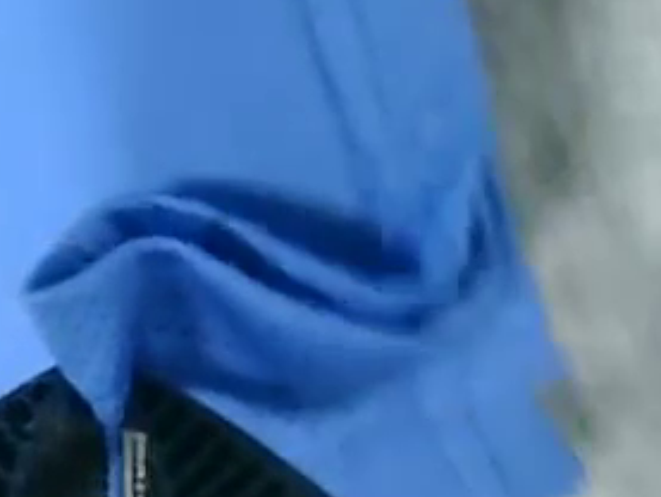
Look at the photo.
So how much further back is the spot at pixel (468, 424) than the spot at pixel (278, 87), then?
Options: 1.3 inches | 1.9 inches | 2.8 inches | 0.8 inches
0.8 inches
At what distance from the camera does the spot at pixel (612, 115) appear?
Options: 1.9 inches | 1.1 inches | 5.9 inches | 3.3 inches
5.9 inches
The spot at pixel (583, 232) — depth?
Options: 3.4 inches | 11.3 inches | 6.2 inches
6.2 inches
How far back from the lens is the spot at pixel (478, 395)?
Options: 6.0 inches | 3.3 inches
6.0 inches
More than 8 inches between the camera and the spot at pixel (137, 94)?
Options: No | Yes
No
